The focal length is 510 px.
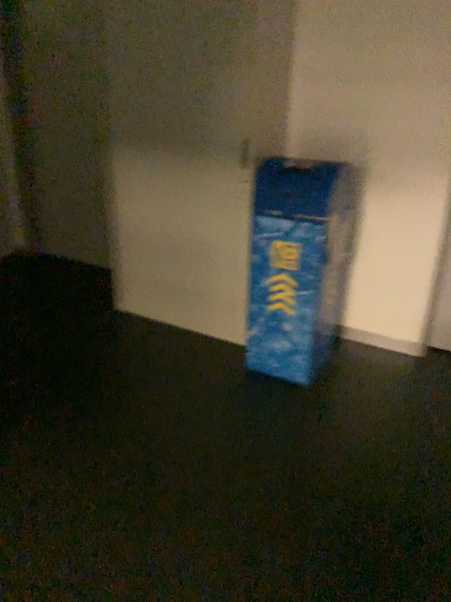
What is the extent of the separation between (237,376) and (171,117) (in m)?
1.41

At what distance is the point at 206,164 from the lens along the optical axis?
8.82ft

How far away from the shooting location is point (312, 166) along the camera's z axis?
2.27m

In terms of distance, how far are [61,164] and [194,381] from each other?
2299 mm

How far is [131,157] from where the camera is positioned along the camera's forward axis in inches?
115

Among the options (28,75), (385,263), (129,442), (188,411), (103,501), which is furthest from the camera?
(28,75)

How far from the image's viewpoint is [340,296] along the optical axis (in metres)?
2.76

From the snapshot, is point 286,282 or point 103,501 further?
point 286,282

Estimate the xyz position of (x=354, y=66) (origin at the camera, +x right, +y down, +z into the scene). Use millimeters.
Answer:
(654, -1147, 2545)

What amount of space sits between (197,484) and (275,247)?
111 centimetres

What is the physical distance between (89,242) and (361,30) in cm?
254

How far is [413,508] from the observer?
1.85m

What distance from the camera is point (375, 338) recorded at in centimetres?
299

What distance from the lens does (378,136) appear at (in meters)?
2.60

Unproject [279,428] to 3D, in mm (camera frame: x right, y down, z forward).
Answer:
(245, 595, 2258)

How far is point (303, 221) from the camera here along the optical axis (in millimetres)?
2291

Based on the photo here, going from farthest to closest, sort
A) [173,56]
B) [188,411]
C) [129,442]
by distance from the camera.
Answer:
[173,56] > [188,411] > [129,442]

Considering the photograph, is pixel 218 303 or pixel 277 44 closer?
pixel 277 44

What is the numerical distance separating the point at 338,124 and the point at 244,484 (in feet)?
6.13

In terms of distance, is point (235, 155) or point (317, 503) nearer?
point (317, 503)

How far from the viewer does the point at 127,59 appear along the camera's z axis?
2.71 metres

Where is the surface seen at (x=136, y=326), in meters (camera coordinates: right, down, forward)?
(-0.55, 0.20, 3.13)

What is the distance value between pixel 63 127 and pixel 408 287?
9.01 feet
